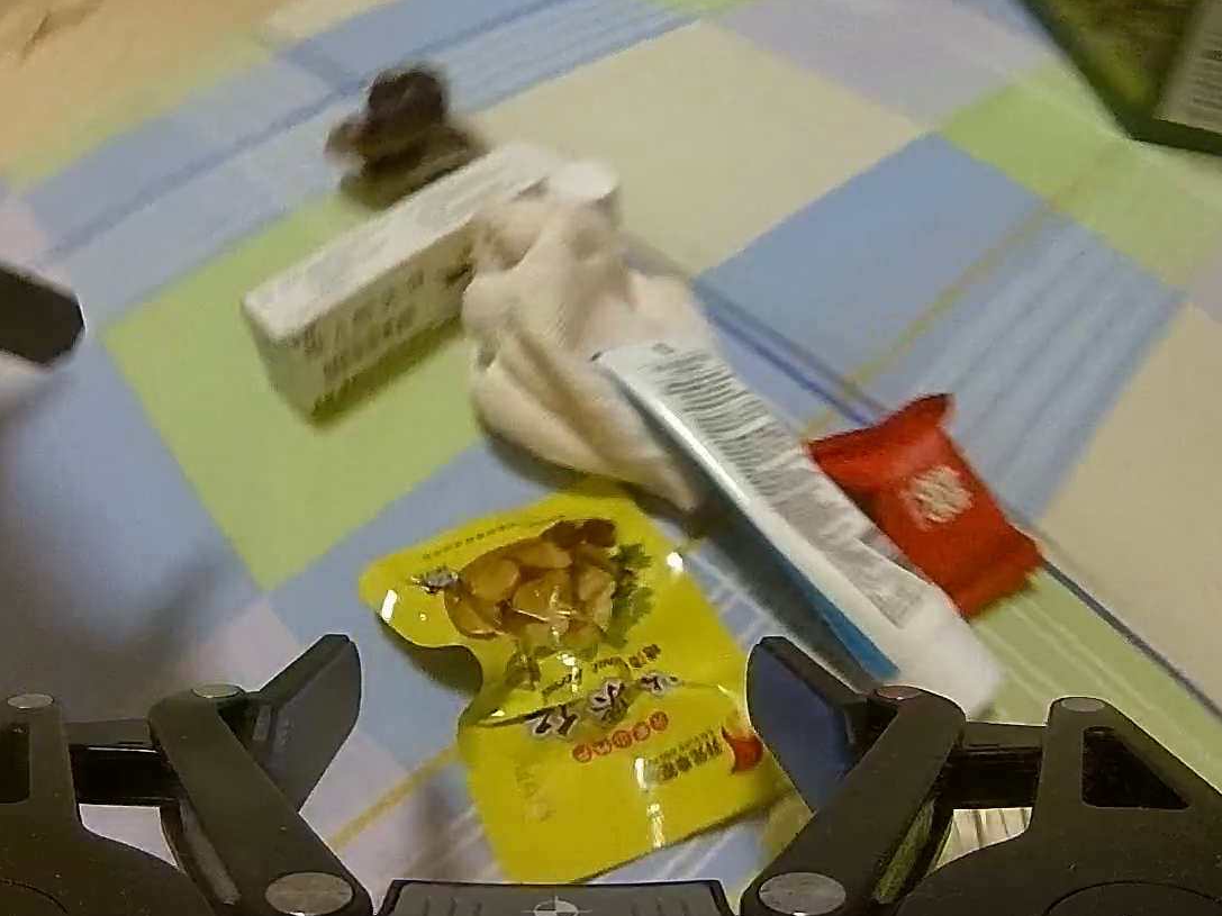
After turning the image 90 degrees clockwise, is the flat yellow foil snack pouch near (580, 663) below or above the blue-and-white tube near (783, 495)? Above.
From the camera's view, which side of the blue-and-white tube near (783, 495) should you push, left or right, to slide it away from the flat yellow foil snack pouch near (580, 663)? Left.
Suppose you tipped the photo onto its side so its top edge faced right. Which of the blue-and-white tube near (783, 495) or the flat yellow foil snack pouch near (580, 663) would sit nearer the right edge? The blue-and-white tube.
